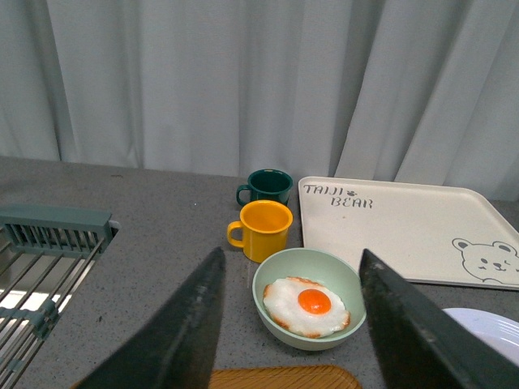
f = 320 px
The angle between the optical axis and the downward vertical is 58 deg.
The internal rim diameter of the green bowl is 127mm.
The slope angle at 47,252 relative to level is 11 deg.
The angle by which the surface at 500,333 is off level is 33 deg.
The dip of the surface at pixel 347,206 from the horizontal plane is 1 deg.
